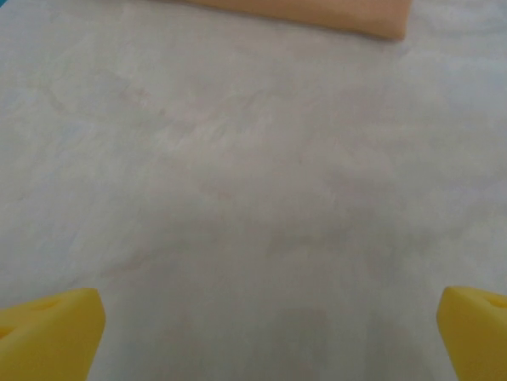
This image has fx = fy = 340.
Q: in the tool frame, how should the end effector translate to align with the tan cloth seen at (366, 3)?
Answer: right by 5.1 centimeters; up by 7.9 centimeters
Along the gripper's forward direction, how far do the fingertips have left to the tan cloth?
Answer: approx. 12.9 centimeters
